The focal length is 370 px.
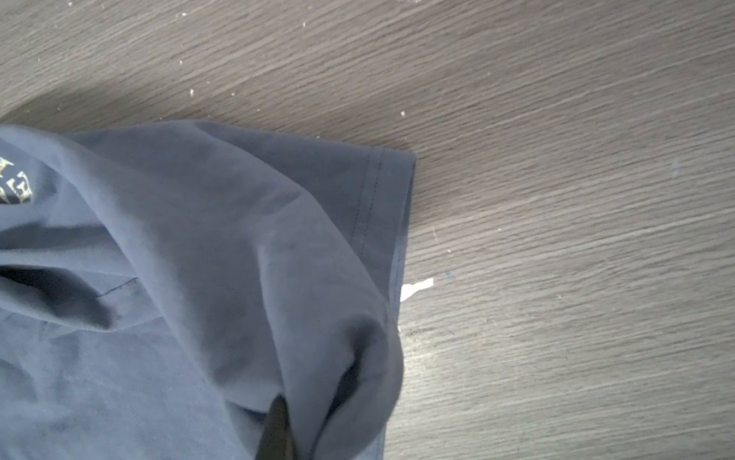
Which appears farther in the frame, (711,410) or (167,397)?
(167,397)

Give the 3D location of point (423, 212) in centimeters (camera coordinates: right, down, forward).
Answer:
(2.9, -0.9, 20.3)

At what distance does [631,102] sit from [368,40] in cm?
13.0

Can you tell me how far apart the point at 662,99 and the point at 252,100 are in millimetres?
204

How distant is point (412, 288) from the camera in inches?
8.22

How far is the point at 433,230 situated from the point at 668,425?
0.15m

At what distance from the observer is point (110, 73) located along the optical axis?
21.2 centimetres

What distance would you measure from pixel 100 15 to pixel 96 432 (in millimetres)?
257

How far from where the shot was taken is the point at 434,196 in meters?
0.20

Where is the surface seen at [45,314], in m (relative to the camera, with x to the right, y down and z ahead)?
(-0.202, 0.050, 0.210)

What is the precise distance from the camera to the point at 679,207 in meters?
0.19

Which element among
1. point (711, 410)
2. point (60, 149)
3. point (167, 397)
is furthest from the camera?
point (167, 397)

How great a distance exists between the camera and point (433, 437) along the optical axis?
219 mm

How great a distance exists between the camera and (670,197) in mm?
190

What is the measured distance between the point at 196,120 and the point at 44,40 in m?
0.12

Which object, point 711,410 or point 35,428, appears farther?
point 35,428

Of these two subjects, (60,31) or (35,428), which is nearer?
(60,31)

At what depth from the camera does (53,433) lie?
0.24 metres

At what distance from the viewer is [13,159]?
0.20m

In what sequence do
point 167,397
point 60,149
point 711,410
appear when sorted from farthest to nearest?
1. point 167,397
2. point 711,410
3. point 60,149

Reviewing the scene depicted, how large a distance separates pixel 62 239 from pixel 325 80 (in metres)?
0.19

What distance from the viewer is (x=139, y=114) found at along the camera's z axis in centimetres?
21.3

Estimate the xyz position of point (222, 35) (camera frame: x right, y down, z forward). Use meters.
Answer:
(-0.084, -0.105, 0.202)
